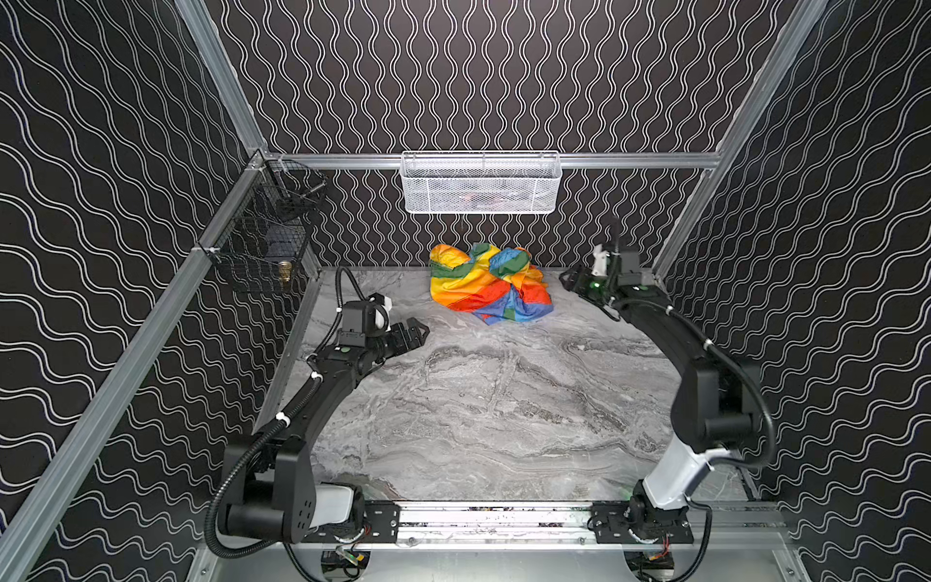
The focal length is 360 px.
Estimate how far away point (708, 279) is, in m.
1.02
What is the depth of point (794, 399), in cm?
72.1
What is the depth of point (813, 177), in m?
0.70
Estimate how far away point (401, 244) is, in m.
1.20
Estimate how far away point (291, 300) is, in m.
1.12
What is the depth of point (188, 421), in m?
0.70
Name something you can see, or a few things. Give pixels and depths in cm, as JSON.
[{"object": "small brass object", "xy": [284, 266], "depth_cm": 82.7}, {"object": "white wire mesh basket", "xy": [477, 183], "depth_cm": 61.6}, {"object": "black wire basket", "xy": [258, 248], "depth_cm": 94.5}]
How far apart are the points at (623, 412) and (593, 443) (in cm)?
11.8
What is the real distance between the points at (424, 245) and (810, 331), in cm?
98.0
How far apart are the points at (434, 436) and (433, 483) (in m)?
0.11
